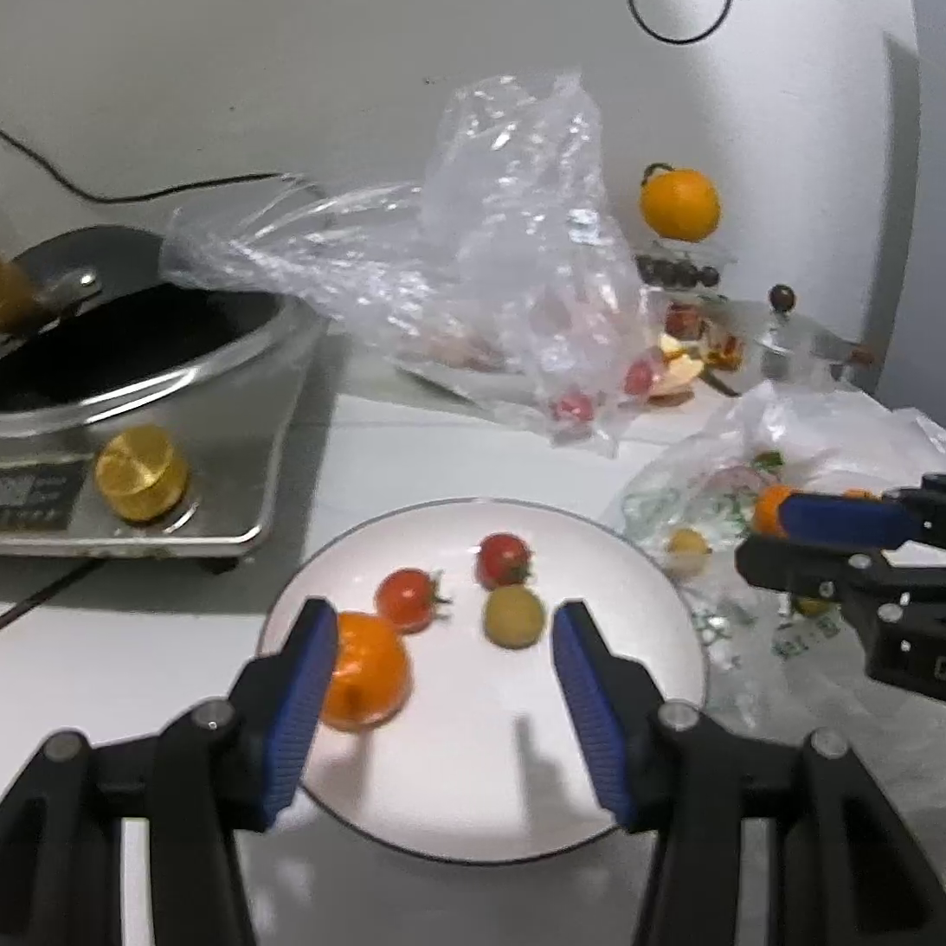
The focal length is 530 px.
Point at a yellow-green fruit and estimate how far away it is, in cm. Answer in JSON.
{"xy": [512, 623], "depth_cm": 21.0}
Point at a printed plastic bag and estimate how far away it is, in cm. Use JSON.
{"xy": [493, 275], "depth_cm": 34.1}
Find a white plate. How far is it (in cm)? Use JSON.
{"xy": [479, 775], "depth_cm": 17.1}
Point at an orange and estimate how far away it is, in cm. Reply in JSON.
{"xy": [368, 685], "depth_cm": 17.4}
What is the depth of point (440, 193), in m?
0.296
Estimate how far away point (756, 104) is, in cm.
52.2
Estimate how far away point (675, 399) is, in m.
0.439
